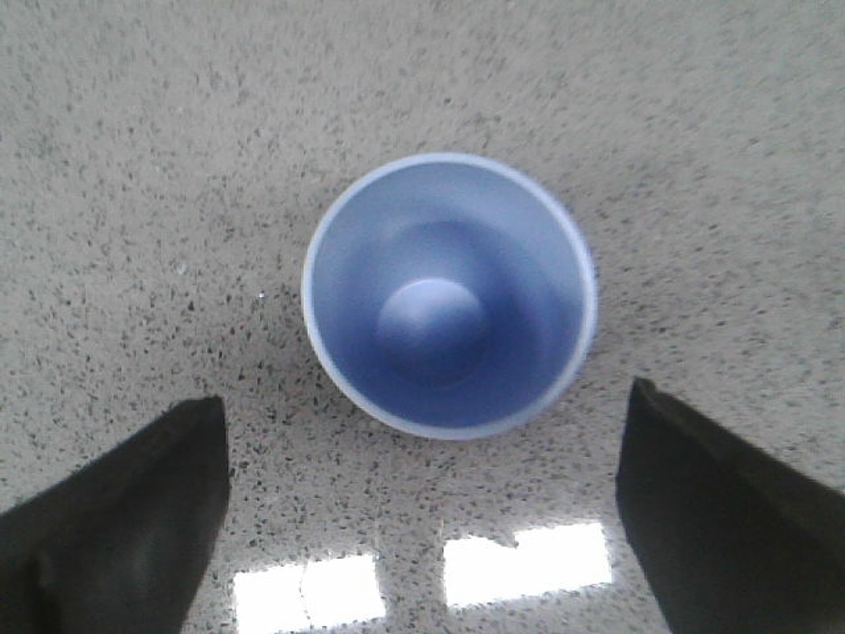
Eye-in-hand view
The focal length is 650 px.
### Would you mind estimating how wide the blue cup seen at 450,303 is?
7.7 centimetres

